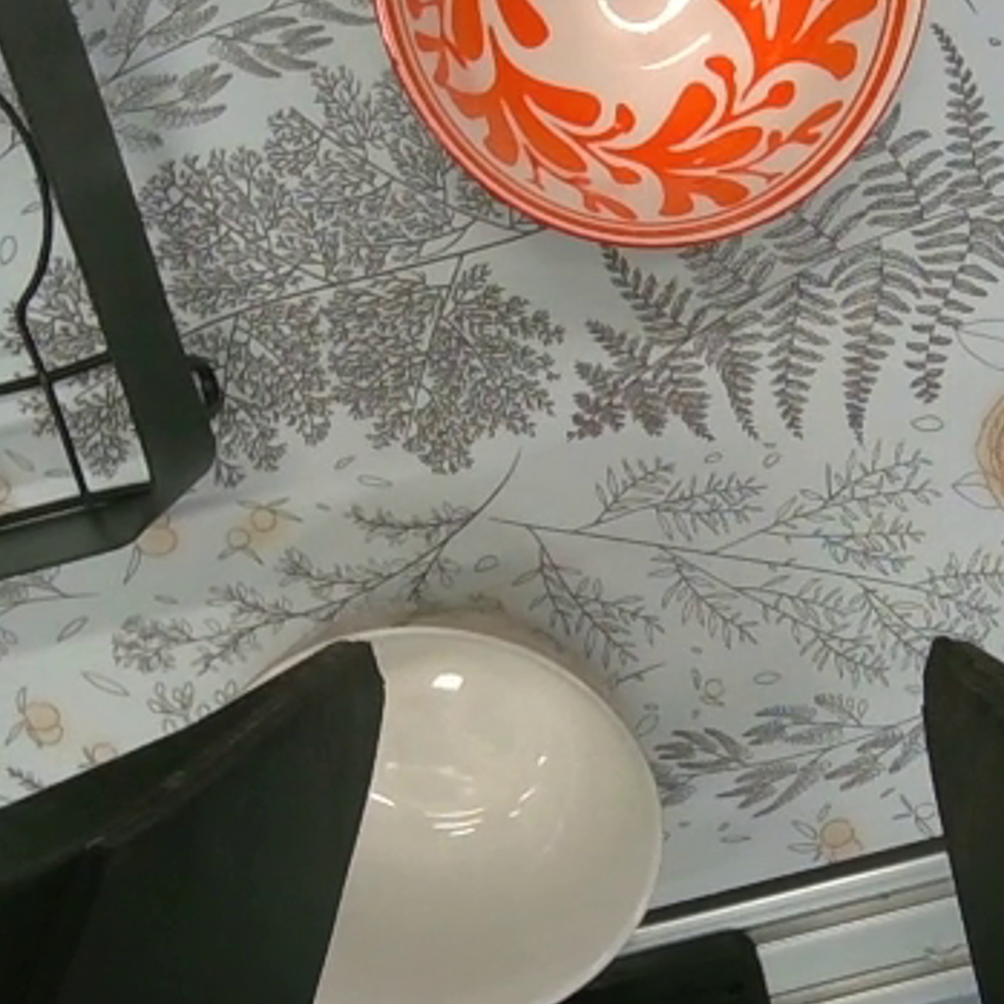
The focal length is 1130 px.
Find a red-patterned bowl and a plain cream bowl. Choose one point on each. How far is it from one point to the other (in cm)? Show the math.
Red-patterned bowl: at (648, 18), depth: about 27.2 cm
Plain cream bowl: at (502, 878), depth: about 32.6 cm
Difference across the image: about 22.9 cm
Depth difference = 32.6 - 27.2 = 5.4 cm
Straight-line distance = sqrt(difference across the image^2 + depth difference^2) = sqrt(22.9^2 + 5.4^2) = 23.5 cm
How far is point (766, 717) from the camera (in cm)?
34.9
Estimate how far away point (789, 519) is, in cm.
33.1
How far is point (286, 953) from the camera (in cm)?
11.3
